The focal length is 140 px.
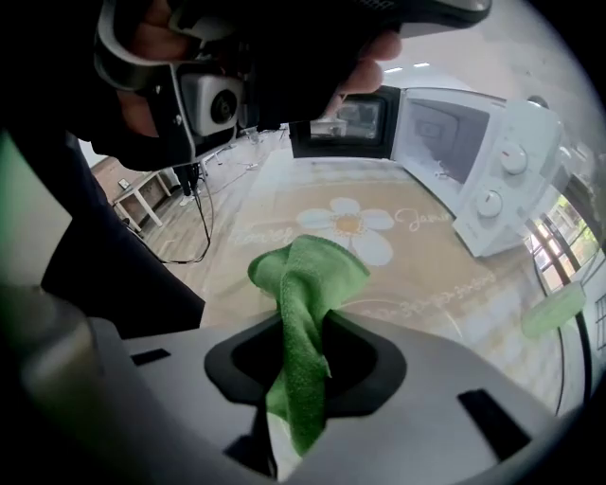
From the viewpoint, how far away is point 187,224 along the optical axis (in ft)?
5.57

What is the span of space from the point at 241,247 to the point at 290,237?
87mm

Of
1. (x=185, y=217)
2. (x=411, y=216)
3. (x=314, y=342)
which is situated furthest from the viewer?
(x=185, y=217)

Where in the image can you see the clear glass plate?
(407, 309)

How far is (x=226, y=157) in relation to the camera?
361.1 cm

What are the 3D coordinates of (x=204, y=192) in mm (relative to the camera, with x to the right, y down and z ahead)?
(-1858, -871, 2257)

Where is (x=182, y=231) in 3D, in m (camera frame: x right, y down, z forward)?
(-1.684, -0.113, 1.598)

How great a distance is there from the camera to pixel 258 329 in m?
0.07

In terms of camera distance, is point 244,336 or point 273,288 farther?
point 273,288

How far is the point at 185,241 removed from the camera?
146.8cm

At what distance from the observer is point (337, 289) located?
100 millimetres

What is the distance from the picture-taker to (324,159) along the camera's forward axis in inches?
18.66

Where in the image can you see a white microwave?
(473, 162)

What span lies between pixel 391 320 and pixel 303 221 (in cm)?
20.8

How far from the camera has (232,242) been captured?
24.6 cm

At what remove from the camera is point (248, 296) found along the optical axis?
0.18 metres

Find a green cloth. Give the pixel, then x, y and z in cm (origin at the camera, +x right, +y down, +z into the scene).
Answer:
(309, 275), at (0.2, 2.4, 9.7)

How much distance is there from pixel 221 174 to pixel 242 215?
330.4 cm

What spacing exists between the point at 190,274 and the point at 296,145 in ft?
4.76

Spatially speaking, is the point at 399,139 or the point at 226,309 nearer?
the point at 226,309

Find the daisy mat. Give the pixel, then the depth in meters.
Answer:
(351,222), 0.252 meters
